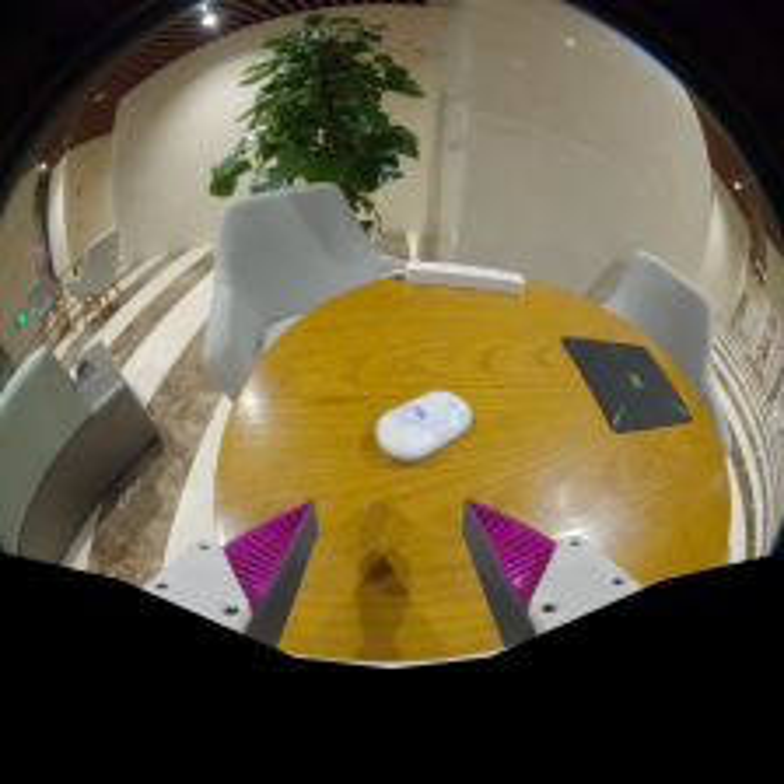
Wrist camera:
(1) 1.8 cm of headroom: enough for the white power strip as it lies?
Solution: No.
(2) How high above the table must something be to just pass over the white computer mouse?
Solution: It reaches 2.2 cm.
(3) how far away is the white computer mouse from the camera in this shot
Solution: Depth: 29.7 cm.
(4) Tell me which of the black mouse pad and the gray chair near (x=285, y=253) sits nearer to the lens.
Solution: It looks like the black mouse pad is nearer.
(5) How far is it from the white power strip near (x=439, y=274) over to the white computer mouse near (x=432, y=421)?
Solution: 35.3 cm
